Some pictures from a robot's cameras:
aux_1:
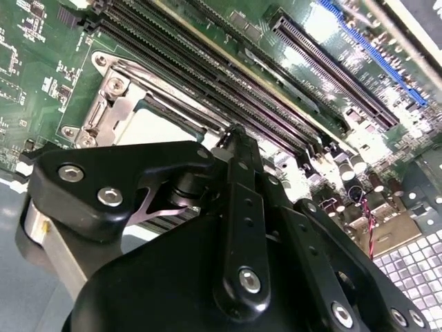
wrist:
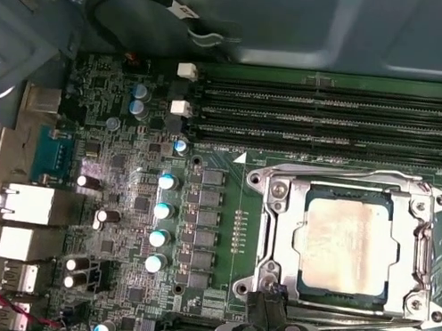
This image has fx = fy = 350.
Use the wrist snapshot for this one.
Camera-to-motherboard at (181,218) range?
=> The depth is 7.3 inches.
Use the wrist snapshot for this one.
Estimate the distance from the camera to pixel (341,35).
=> Estimated at 6.3 inches.
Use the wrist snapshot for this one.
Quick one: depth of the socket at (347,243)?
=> The camera is 6.5 inches from the socket at (347,243).
